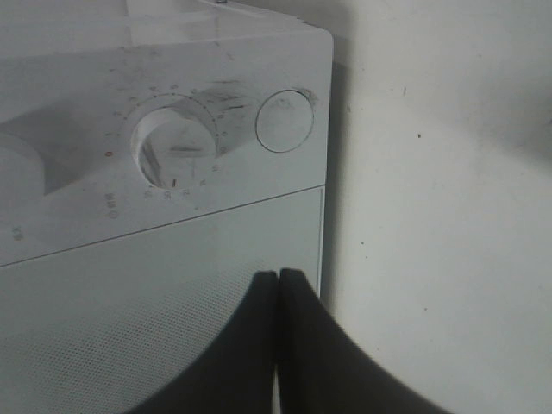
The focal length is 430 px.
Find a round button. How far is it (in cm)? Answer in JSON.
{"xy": [285, 121], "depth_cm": 23.6}
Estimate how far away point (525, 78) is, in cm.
15.6
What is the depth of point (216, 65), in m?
0.207
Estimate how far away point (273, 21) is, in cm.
25.5
